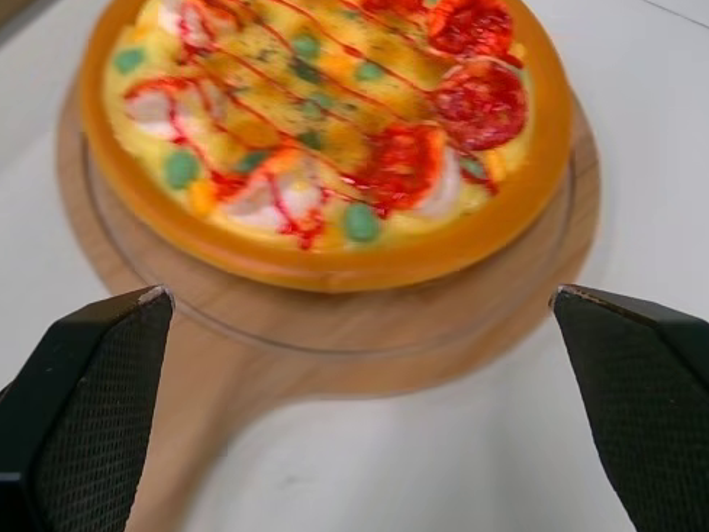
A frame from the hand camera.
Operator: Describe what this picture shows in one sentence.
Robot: Two black gripper fingers frame a toy-like pizza resting on a wooden board on a white surface.
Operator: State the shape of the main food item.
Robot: Round, like a disc
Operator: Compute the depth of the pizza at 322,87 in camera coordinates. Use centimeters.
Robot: 18.7 cm
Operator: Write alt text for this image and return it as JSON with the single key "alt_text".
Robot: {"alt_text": "A pizza with red, green and yellow toppings on a round wooden board with a handle, seen between two black gripper fingers."}
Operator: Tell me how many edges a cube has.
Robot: 12 edges
